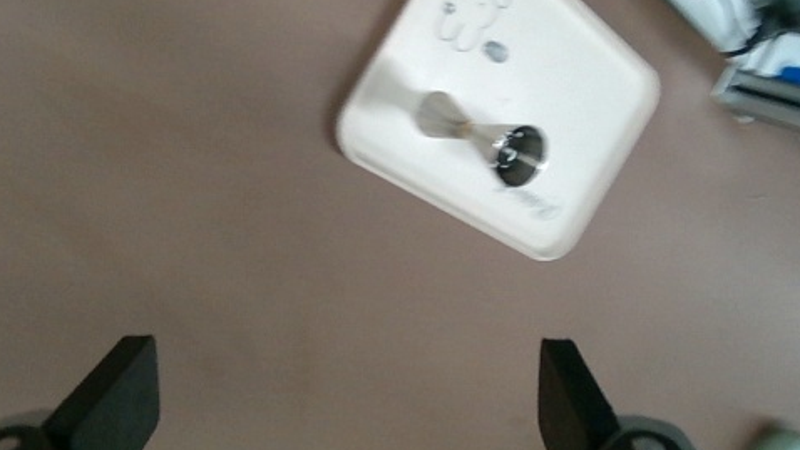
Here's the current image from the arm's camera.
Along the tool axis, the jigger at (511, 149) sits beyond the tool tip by 0.285 m.
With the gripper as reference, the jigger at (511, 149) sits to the right.
